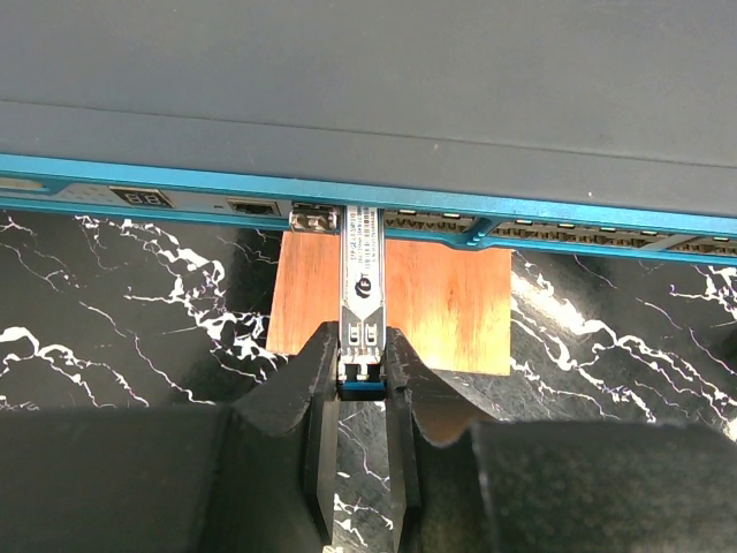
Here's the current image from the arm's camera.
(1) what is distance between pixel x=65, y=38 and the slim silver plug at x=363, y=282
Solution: About 0.110 m.
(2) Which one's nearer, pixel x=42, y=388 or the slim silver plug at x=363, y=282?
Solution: The slim silver plug at x=363, y=282.
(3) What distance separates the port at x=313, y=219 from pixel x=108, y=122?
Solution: About 0.062 m.
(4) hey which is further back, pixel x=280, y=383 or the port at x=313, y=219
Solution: The port at x=313, y=219.
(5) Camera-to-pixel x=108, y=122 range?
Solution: About 0.122 m.
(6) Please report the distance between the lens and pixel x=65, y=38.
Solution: About 0.127 m.
